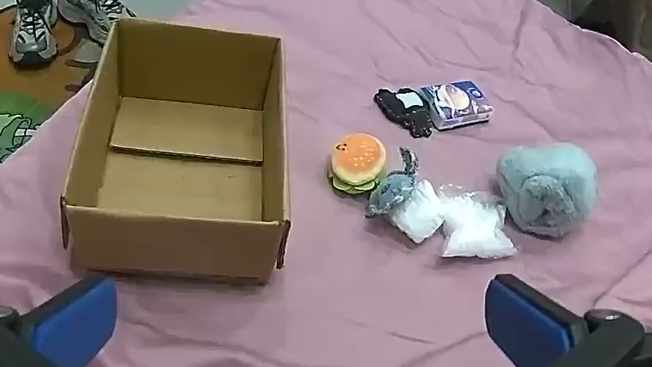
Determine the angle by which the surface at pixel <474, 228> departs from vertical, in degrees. 89
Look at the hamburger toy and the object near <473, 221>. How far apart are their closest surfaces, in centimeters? 6
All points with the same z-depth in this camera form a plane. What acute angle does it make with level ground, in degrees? 39
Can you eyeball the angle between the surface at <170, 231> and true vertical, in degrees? 1
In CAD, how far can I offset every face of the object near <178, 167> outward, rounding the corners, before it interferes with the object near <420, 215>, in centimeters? 10
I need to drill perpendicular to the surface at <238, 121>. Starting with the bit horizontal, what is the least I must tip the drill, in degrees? 87
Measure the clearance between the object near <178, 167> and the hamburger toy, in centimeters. 5
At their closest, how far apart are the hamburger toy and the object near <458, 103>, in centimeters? 10
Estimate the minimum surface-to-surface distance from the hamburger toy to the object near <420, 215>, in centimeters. 3
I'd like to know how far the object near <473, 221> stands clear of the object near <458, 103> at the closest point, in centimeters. 9
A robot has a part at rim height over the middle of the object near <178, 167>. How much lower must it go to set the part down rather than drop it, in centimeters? 9
